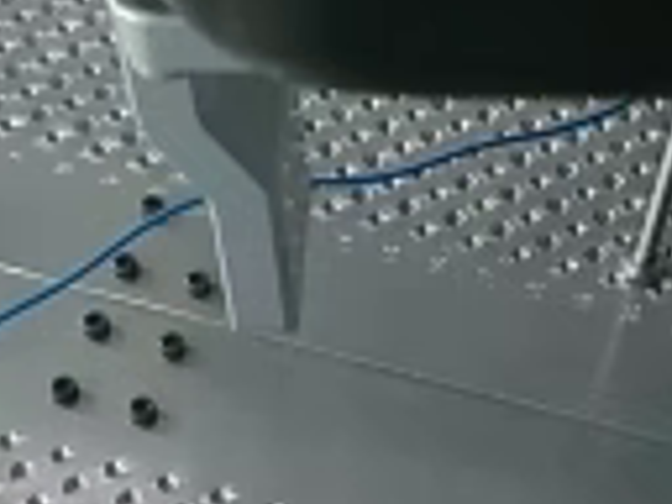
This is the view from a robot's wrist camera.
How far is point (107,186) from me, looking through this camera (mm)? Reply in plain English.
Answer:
660 millimeters from the camera.
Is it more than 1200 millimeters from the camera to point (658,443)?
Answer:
No.
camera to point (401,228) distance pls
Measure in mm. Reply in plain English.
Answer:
About 651 millimeters from the camera.
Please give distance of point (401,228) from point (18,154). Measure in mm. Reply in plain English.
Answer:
Best guess: 161 millimeters.
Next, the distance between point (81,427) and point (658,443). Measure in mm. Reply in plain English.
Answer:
About 214 millimeters, straight-line.
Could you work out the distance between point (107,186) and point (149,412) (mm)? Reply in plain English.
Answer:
Just about 111 millimeters.
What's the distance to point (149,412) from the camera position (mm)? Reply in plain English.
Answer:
Around 595 millimeters.
